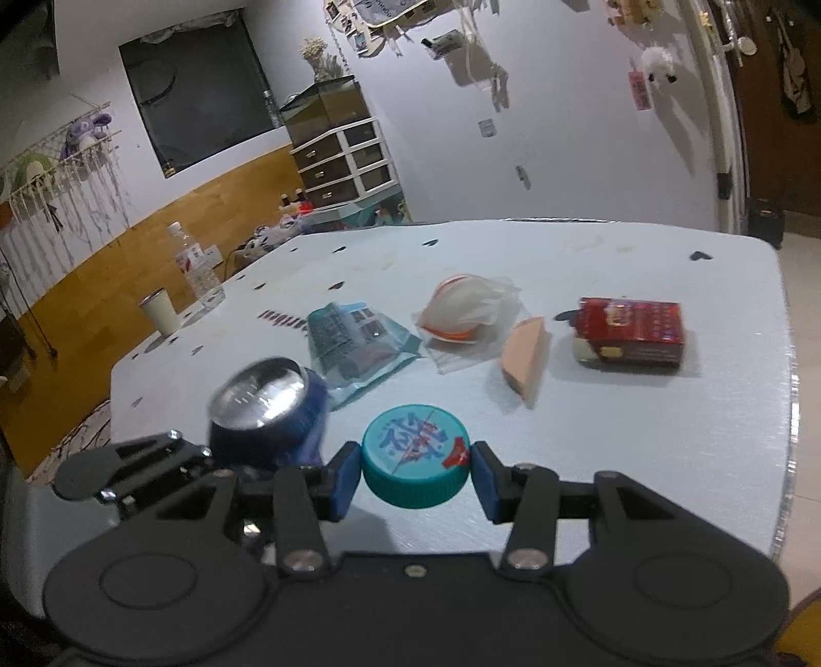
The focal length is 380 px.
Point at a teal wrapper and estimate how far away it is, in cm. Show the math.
Position in the image: (354, 340)
Endpoints: (330, 303), (381, 381)
Size in the image = √((381 - 330)² + (381 - 303)²) = 93 px
Actual size ≈ 8.8 cm
Depth = focal length · actual size / size in the image = 380 · 8.8 / 93 = 36.0 cm
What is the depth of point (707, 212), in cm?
72.7
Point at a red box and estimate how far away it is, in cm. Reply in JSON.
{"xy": [634, 330], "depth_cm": 25.0}
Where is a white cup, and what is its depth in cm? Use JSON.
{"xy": [159, 312], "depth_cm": 75.3}
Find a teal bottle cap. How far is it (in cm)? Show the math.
Position in the image: (416, 462)
Endpoints: (362, 456), (468, 456)
Size in the image = 468 - 362 = 106 px
Actual size ≈ 3.7 cm
Depth = focal length · actual size / size in the image = 380 · 3.7 / 106 = 13.3 cm
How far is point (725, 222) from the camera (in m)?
0.732
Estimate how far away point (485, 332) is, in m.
0.357
